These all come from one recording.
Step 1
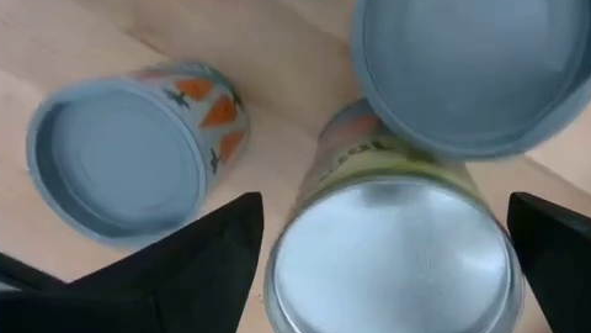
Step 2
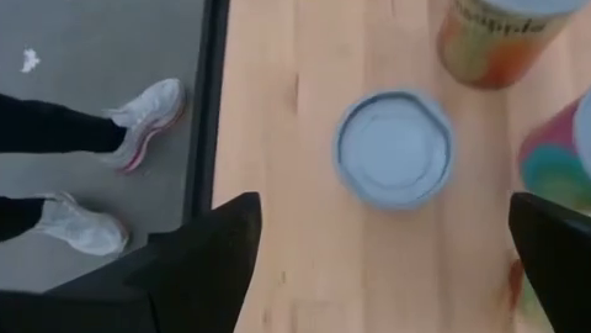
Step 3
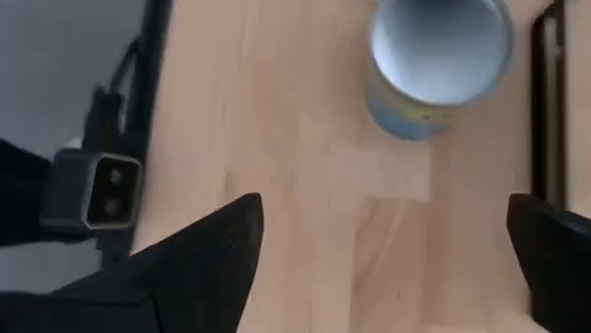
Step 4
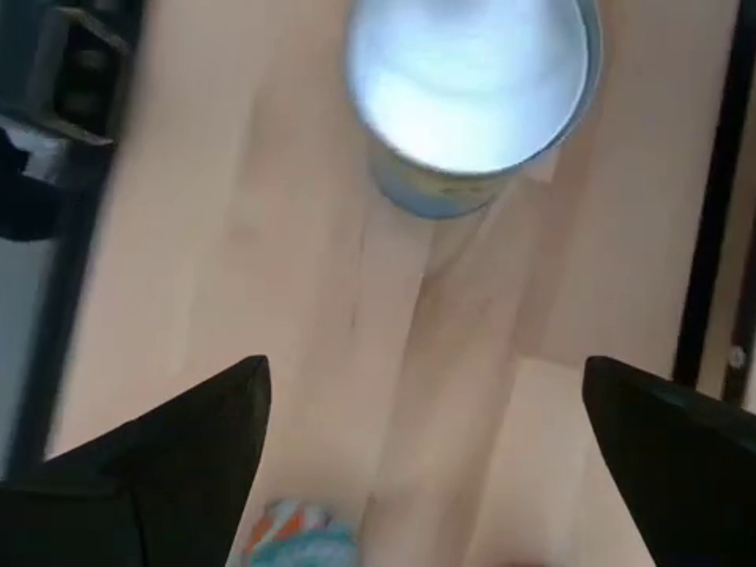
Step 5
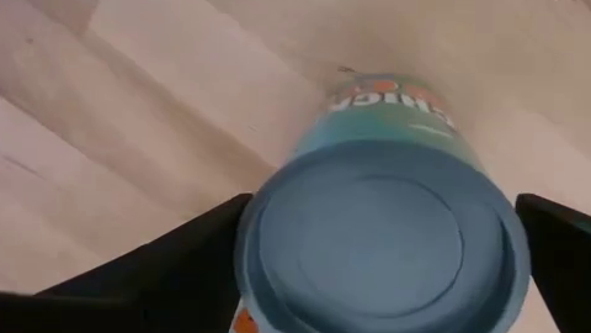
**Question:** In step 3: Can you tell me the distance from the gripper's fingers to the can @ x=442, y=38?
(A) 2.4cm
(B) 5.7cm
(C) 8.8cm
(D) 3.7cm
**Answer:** (C)

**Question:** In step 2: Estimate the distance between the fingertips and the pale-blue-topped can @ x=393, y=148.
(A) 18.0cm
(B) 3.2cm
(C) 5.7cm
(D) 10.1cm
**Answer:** (D)

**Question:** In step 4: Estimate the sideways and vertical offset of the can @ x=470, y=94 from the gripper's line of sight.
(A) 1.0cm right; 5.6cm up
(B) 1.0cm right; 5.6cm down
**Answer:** (A)

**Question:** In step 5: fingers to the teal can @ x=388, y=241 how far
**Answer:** 1.9cm

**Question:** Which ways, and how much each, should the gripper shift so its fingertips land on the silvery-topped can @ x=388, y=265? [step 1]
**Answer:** 0.3cm left; 0.4cm down; 1.9cm back

